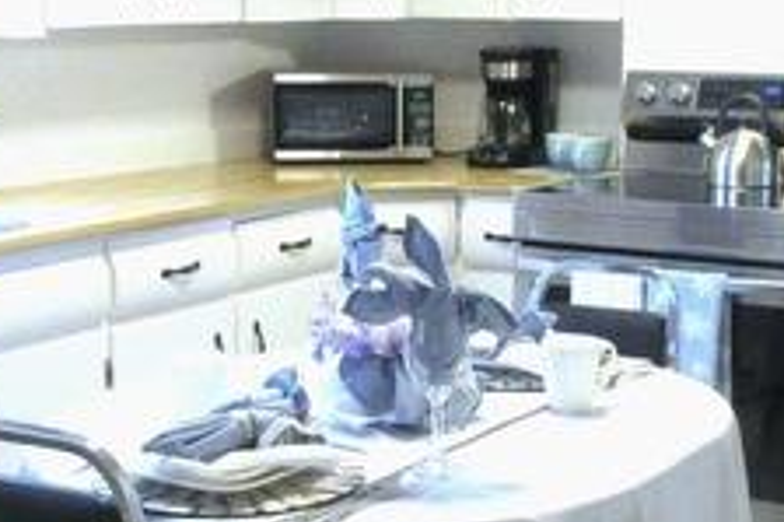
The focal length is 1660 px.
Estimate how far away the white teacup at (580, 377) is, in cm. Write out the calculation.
Endpoints: (578, 333), (578, 414)
True size ≈ 11.3 cm
Size in the image = 414 − 333 = 81 px
Distance = focal length × true size ÷ size in the image = 1660 × 11.3 ÷ 81 = 231.6 cm
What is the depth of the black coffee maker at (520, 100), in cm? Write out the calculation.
Endpoints: (521, 46), (509, 168)
True size ≈ 34.4 cm
Size in the image = √((521 − 509)² + (168 − 46)²) = 123 px
Distance = focal length × true size ÷ size in the image = 1660 × 34.4 ÷ 123 = 464.3 cm
